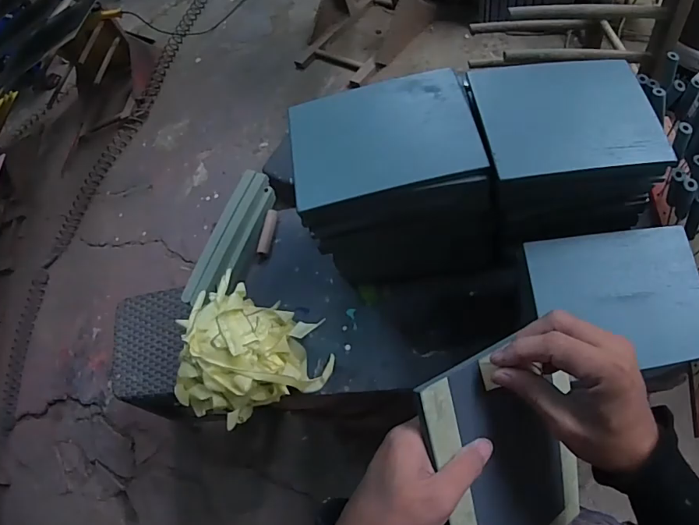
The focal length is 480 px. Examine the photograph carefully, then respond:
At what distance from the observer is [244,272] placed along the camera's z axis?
789 mm

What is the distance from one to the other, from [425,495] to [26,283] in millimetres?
2682

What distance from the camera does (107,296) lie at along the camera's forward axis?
2.036 metres

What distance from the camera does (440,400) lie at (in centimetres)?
28.2

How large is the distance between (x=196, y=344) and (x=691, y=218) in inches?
26.71

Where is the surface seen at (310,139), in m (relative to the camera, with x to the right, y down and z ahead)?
(-0.045, -0.142, 0.539)

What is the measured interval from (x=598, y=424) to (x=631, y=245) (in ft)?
1.002

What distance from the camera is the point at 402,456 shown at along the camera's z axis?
0.902 feet

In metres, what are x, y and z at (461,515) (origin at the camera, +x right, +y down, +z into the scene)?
(0.076, 0.170, 0.287)

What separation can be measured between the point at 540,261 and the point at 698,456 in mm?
1255

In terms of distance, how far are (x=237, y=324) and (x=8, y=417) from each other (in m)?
2.237

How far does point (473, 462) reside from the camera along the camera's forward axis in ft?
0.902

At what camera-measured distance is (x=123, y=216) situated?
223.1cm

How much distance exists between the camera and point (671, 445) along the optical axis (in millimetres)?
250

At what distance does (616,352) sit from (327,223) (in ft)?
1.182

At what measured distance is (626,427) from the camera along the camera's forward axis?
0.238 metres

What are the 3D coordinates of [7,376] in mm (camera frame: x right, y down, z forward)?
(-1833, 534, 2026)

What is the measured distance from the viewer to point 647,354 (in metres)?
0.415
